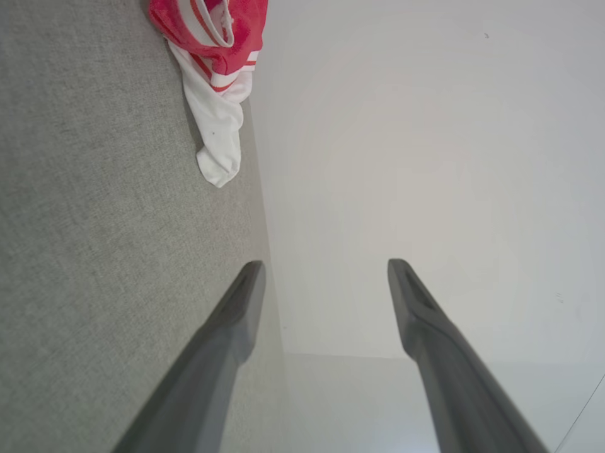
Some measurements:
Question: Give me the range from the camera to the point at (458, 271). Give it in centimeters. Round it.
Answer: 66 cm

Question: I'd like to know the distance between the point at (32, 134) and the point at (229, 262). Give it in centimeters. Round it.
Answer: 17 cm

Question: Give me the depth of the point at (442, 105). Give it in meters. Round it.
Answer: 0.48 m

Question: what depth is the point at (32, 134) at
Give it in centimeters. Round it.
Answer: 12 cm

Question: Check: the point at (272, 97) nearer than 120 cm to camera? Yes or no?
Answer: Yes

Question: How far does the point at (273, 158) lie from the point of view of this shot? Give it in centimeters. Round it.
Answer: 60 cm

